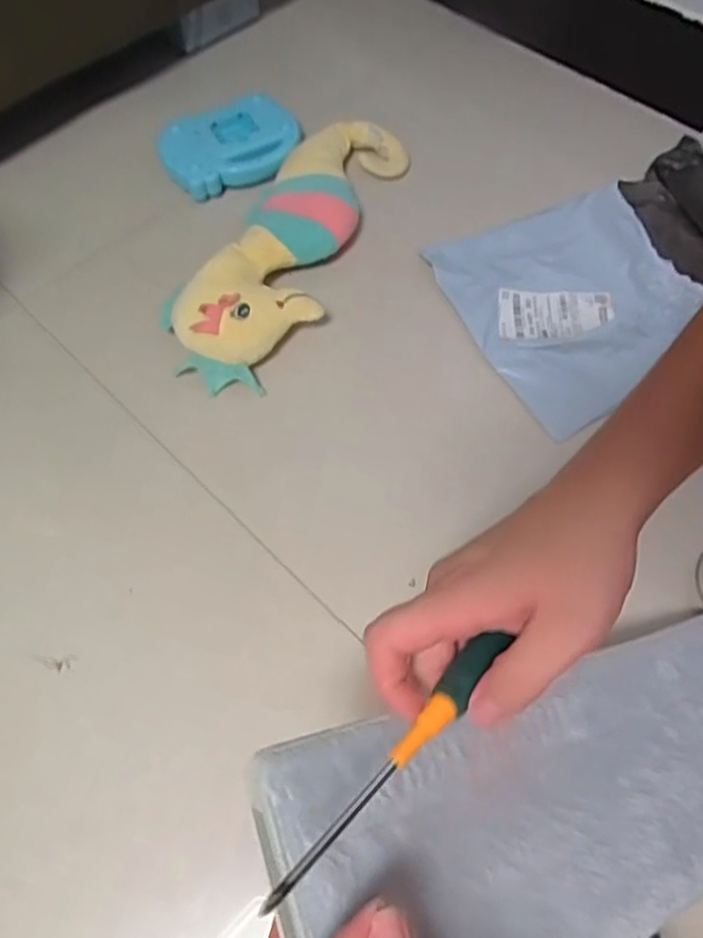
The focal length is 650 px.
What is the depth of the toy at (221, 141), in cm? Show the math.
Opposite edges: (165, 169), (299, 123)
Actual size ≈ 18.0 cm
Size in the image = √((299 - 165)² + (169 - 123)²) = 142 px
Depth = focal length × actual size / size in the image = 650 × 18.0 / 142 = 82.4 cm
